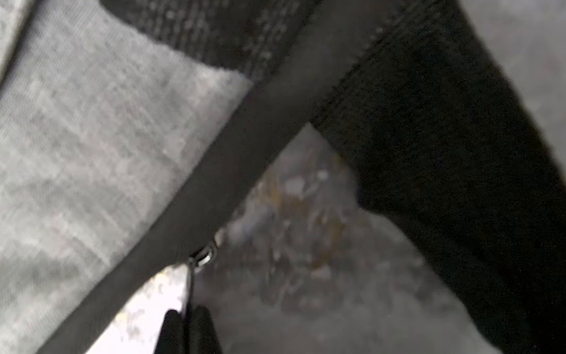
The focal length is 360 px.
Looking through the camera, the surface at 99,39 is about 71 mm away.
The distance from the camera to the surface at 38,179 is 82 mm.
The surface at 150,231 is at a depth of 96 mm.
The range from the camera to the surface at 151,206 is 93 mm.
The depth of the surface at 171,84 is 81 mm.
